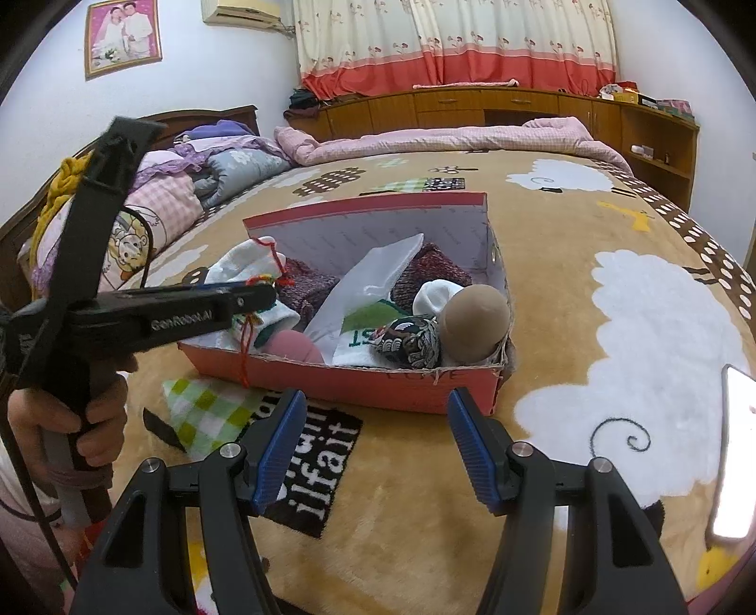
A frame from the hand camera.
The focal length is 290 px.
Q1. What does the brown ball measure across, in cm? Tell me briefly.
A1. Maybe 4 cm.

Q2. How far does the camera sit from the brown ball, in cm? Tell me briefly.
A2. About 15 cm from the camera.

